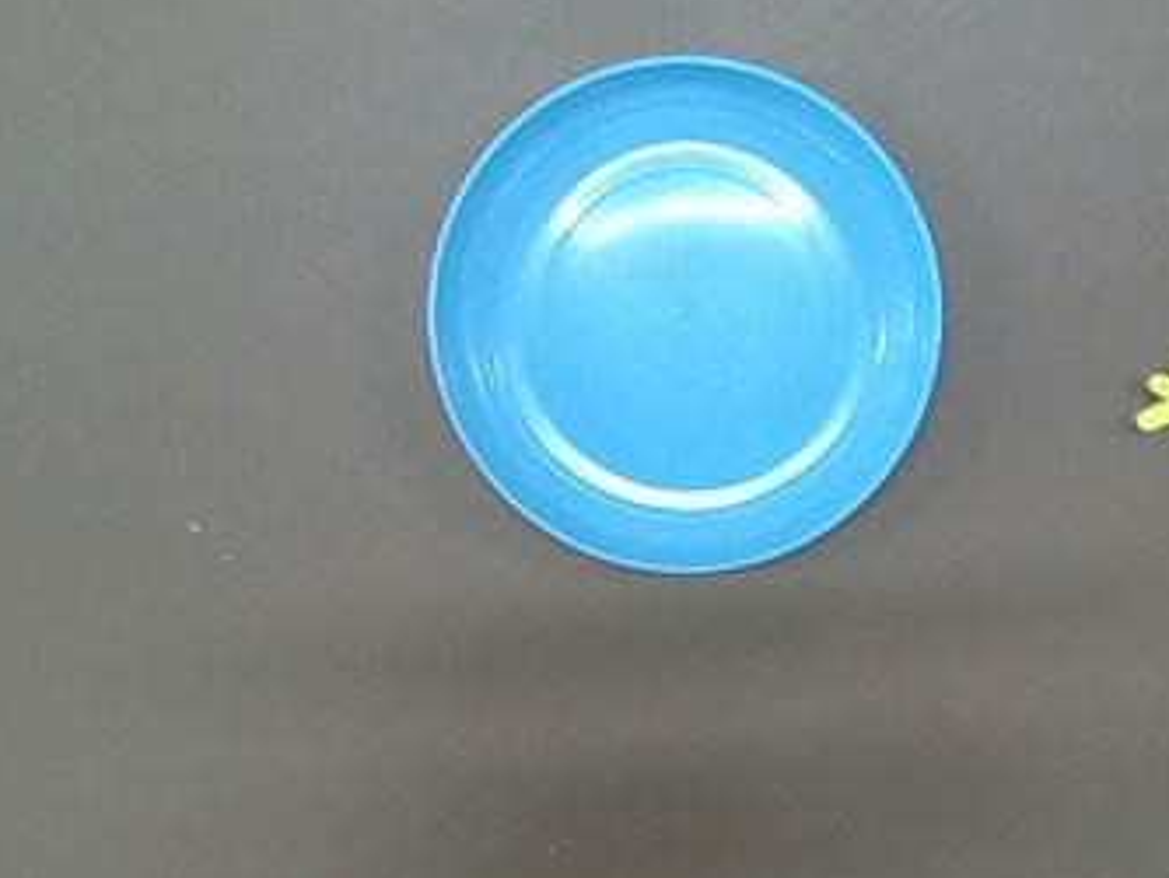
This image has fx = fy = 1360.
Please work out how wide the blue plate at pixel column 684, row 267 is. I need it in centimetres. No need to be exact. 20 cm
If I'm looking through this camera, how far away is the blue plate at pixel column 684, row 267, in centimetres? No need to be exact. 54 cm
